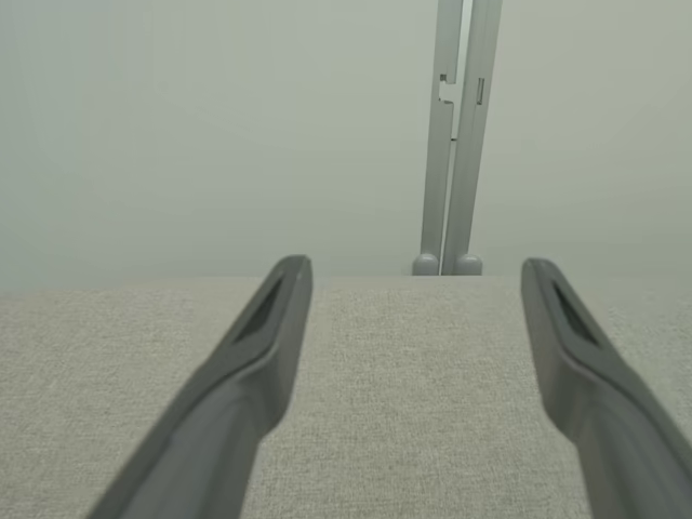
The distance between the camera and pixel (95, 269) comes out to 79.8 cm.
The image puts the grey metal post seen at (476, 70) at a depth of 67.7 cm.
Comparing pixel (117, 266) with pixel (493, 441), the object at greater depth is pixel (117, 266).
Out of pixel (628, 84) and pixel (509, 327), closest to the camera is pixel (509, 327).
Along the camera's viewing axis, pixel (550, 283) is 9.6 cm out.
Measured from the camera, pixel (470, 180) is 74.6 cm away.
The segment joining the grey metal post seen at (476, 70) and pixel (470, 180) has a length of 15.1 cm.
